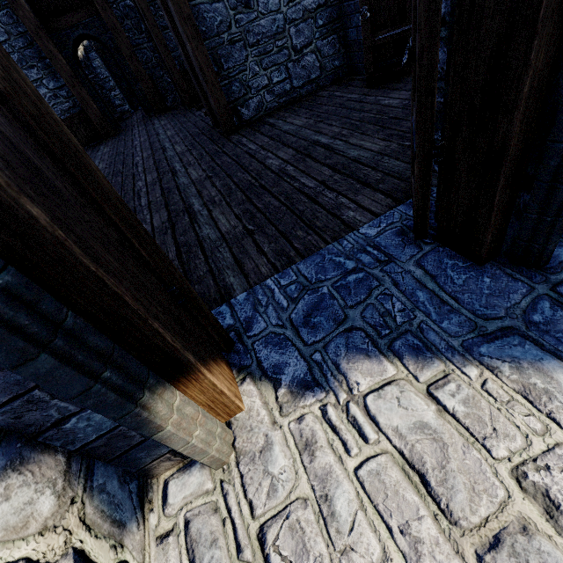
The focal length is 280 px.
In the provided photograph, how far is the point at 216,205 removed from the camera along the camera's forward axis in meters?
3.59

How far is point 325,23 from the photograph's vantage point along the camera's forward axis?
17.8 feet

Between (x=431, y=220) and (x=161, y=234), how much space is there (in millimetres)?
2977

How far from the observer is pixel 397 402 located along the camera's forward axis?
1386 mm

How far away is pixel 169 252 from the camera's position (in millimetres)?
3143

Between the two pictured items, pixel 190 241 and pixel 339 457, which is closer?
pixel 339 457

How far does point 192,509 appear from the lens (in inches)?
52.8

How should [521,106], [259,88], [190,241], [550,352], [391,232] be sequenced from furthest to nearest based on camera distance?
[259,88] > [190,241] > [391,232] > [550,352] > [521,106]

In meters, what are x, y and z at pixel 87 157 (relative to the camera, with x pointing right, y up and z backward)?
(-0.72, 0.46, -1.05)

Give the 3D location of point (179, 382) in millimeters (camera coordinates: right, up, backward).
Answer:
(-457, -449, -1254)

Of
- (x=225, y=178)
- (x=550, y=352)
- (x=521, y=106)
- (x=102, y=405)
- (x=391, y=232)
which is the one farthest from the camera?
(x=225, y=178)

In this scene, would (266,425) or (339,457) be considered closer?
(339,457)

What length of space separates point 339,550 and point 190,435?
730mm

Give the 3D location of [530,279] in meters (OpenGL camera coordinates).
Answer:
(1.42, 0.01, -1.61)

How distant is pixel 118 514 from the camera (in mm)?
1173

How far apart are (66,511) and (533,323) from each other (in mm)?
2175

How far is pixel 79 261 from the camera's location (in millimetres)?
807

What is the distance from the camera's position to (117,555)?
107 centimetres

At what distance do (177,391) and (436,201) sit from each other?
2057mm

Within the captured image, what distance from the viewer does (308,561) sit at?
1098 millimetres

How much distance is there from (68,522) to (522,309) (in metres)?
2.21

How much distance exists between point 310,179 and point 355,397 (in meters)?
2.57

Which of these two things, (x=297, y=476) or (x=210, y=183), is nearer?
(x=297, y=476)
